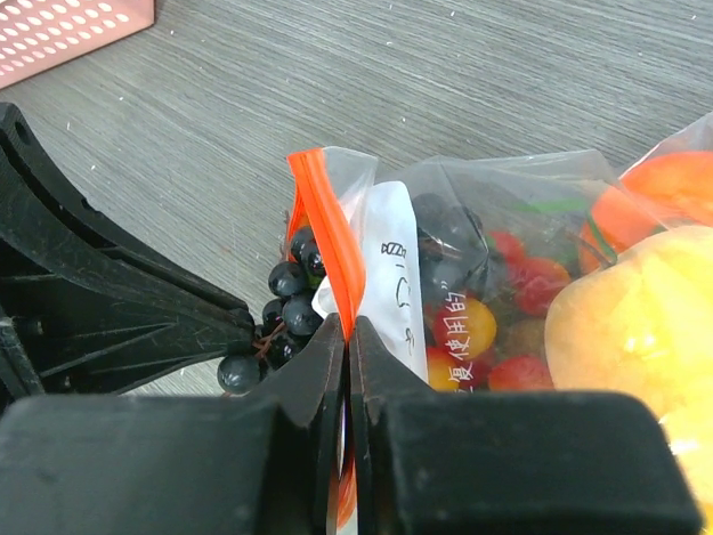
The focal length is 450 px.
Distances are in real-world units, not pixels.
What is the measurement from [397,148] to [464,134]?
4.2 cm

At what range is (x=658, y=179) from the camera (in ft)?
0.737

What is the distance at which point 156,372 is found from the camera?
184 millimetres

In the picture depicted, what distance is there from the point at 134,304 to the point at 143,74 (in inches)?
11.70

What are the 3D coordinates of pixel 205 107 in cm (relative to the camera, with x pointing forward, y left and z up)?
(34.9, 11.8, 12.5)

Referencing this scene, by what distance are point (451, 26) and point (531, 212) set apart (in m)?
0.127

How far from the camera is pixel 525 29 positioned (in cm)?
26.1

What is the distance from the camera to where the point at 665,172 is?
0.732ft

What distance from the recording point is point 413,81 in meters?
0.285

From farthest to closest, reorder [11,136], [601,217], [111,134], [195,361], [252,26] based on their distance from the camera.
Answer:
[111,134] > [252,26] > [601,217] > [195,361] > [11,136]

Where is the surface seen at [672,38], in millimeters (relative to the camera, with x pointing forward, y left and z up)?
(232, -164, 119)

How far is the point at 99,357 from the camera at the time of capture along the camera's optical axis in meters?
0.171

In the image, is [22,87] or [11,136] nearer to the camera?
[11,136]

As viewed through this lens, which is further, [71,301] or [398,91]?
[398,91]

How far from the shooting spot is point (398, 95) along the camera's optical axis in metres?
0.288

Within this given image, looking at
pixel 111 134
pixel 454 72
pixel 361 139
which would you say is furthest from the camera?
pixel 111 134

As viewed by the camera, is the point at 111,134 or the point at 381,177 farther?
the point at 111,134

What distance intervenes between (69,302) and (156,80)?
0.287m

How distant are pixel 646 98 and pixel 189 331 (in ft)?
0.833

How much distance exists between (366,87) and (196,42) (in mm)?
160

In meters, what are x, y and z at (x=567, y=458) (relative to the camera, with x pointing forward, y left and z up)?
(0.031, -0.015, -0.013)

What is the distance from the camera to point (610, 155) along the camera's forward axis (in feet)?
0.785

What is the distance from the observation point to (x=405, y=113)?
0.285 metres
